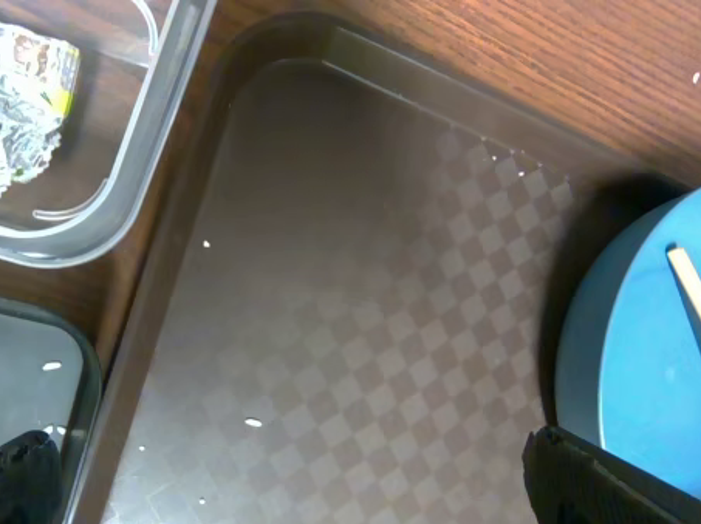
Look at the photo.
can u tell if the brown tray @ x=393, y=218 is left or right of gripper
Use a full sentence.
To reach the brown tray @ x=393, y=218, the hand has to go right.
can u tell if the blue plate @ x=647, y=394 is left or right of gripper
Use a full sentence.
To reach the blue plate @ x=647, y=394, the hand has to go right.
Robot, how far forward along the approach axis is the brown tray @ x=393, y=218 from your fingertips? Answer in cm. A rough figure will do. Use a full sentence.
The along-axis distance from the fingertips to the brown tray @ x=393, y=218 works out to 15 centimetres.
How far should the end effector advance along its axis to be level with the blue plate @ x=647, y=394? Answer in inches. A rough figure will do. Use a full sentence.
Along where the gripper points, the separation between its tips and the blue plate @ x=647, y=394 is 6 inches.
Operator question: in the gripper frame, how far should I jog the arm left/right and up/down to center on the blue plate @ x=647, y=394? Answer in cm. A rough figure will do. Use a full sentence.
To line the gripper up with the blue plate @ x=647, y=394 in its own frame, it should move 19 centimetres to the right and 10 centimetres down.
